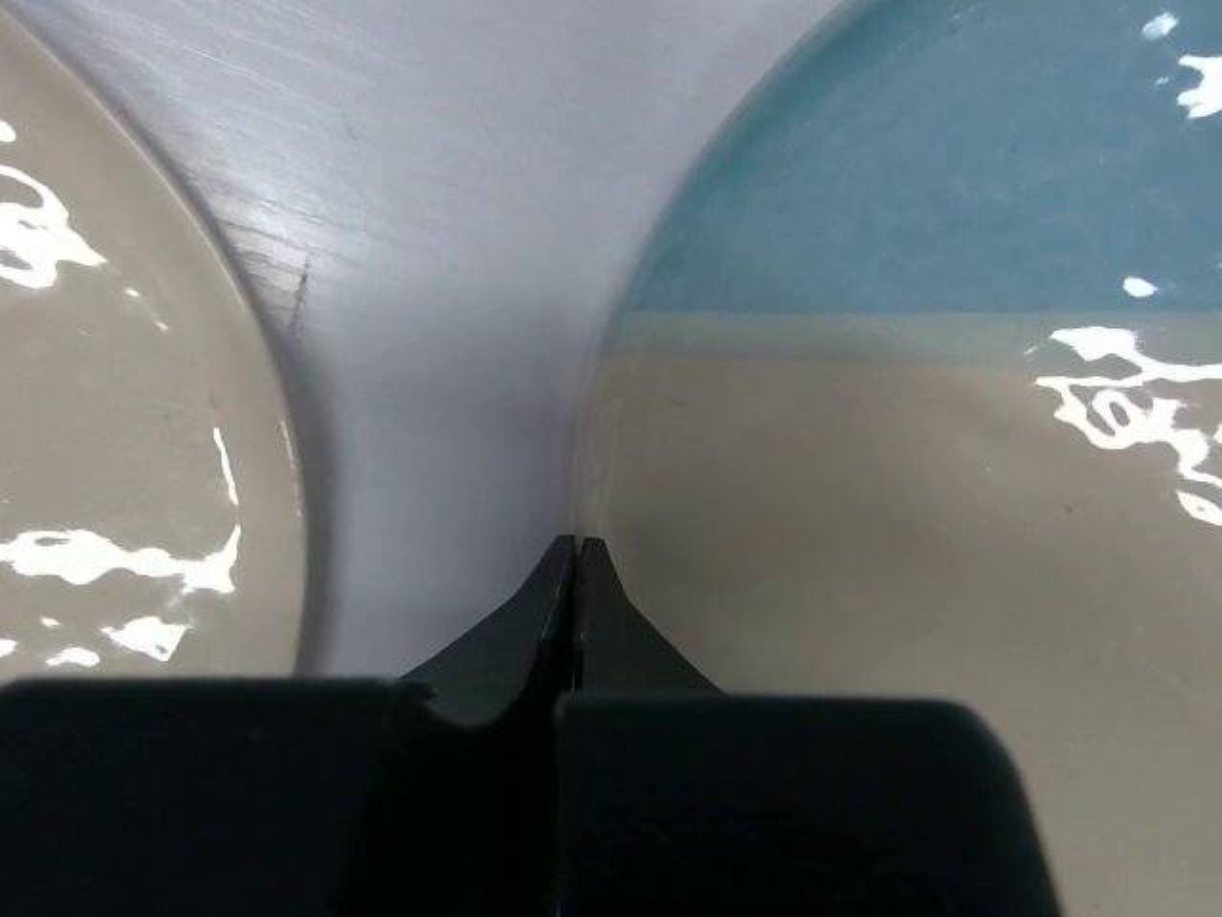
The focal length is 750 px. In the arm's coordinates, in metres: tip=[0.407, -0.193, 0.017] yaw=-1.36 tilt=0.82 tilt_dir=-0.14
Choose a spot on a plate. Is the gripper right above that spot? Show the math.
Plate: at (155, 526)
Where the gripper would land: (569, 544)
Offset right in the image ≈ -0.075 m
Offset up in the image ≈ 0.009 m
Image right, in the arm's axes = (cos(yaw), sin(yaw)) = (cos(-1.36), sin(-1.36)) = (0.209, -0.978)
Image up, in the arm's axes = (-sin(yaw), cos(yaw)) = (0.978, 0.209)
Move = offset right · image right + offset up · image up = -0.075 · (0.209, -0.978) + 0.009 · (0.978, 0.209) = (-0.007, 0.075) m
Goal = tip + move = (0.407, -0.193) + (-0.007, 0.075) = (0.400, -0.118) m
Length of the move = √((-0.007)² + 0.075²) = 0.075 m
Lined up (within 0.02 m)? 0.075 ≥ 0.02, so no
